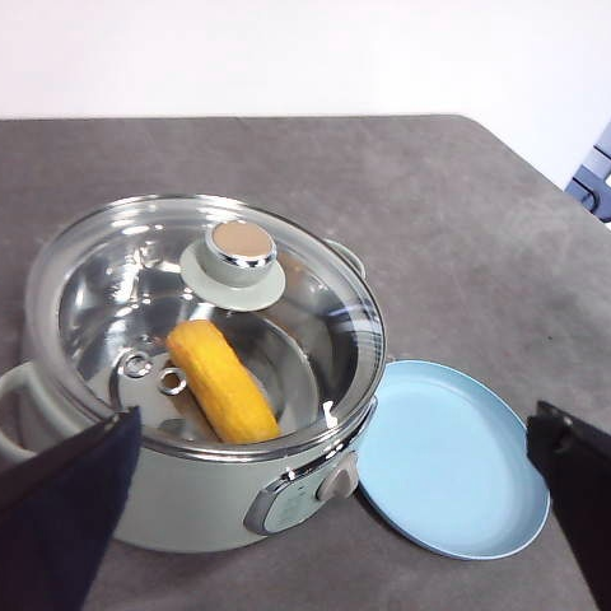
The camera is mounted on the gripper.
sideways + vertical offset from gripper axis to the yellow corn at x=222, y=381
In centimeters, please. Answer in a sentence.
It's 8.3 cm to the left and 12.4 cm down.
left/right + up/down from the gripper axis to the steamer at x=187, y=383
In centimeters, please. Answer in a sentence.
To line the gripper up with the steamer at x=187, y=383 in its own frame, it should move 11.4 cm to the left and 13.6 cm down.
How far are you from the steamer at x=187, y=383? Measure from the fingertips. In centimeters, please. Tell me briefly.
Looks like 32.7 cm.
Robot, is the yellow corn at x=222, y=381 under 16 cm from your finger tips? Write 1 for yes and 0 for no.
0
